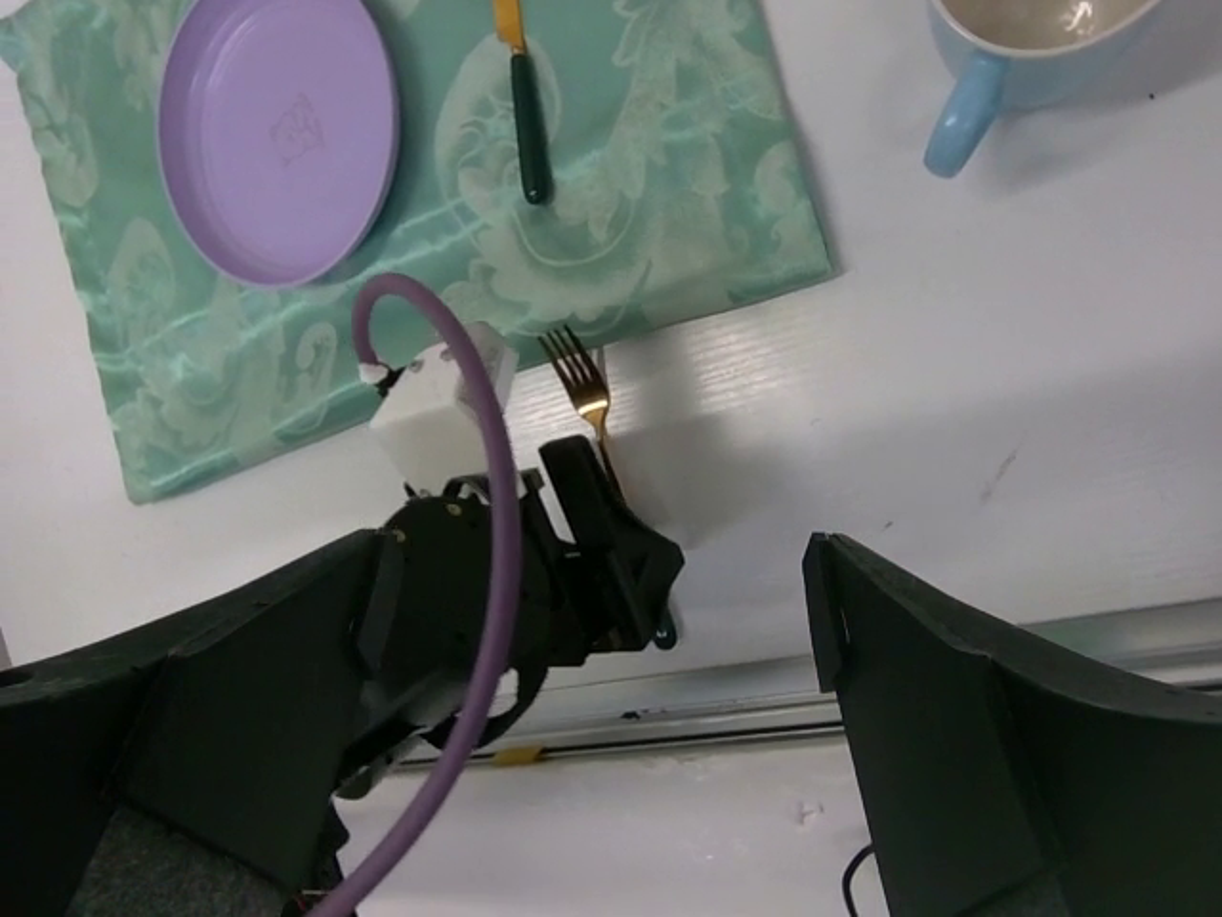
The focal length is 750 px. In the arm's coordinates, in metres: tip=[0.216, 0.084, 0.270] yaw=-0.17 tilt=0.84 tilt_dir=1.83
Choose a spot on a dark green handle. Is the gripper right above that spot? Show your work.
Dark green handle: pixel (527, 106)
Going straight down, the gripper lands at: (834, 434)
Error right in the image: about -0.168 m
Error up in the image: about 0.175 m
Image right, in the arm's axes = (cos(yaw), sin(yaw)) = (cos(-0.17), sin(-0.17)) = (0.986, -0.169)
Image up, in the arm's axes = (-sin(yaw), cos(yaw)) = (0.169, 0.986)
Move = error right * image right + error up * image up = -0.168 * (0.986, -0.169) + 0.175 * (0.169, 0.986) = (-0.136, 0.201) m
New position = tip + move = (0.216, 0.084) + (-0.136, 0.201) = (0.080, 0.285) m
Distance to move = sqrt((-0.136)^2 + 0.201^2) = 0.243 m
Lined up (within 0.02 m)? 0.243 >= 0.02, so no
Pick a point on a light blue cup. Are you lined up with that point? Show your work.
Light blue cup: pixel (1016, 52)
Going straight down, the gripper lands at: (834, 434)
Error right in the image: about 0.072 m
Error up in the image: about 0.136 m
Image right, in the arm's axes = (cos(yaw), sin(yaw)) = (cos(-0.17), sin(-0.17)) = (0.986, -0.169)
Image up, in the arm's axes = (-sin(yaw), cos(yaw)) = (0.169, 0.986)
Move = error right * image right + error up * image up = 0.072 * (0.986, -0.169) + 0.136 * (0.169, 0.986) = (0.094, 0.122) m
New position = tip + move = (0.216, 0.084) + (0.094, 0.122) = (0.310, 0.206) m
Distance to move = sqrt(0.094^2 + 0.122^2) = 0.154 m
Lined up (within 0.02 m)? 0.154 >= 0.02, so no
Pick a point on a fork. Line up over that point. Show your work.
Fork: pixel (583, 381)
Going straight down, the gripper lands at: (834, 434)
Error right in the image: about -0.138 m
Error up in the image: about 0.024 m
Image right, in the arm's axes = (cos(yaw), sin(yaw)) = (cos(-0.17), sin(-0.17)) = (0.986, -0.169)
Image up, in the arm's axes = (-sin(yaw), cos(yaw)) = (0.169, 0.986)
Move = error right * image right + error up * image up = -0.138 * (0.986, -0.169) + 0.024 * (0.169, 0.986) = (-0.132, 0.047) m
New position = tip + move = (0.216, 0.084) + (-0.132, 0.047) = (0.084, 0.131) m
Distance to move = sqrt((-0.132)^2 + 0.047^2) = 0.140 m
Lined up already (within 0.02 m)? 0.140 >= 0.02, so no
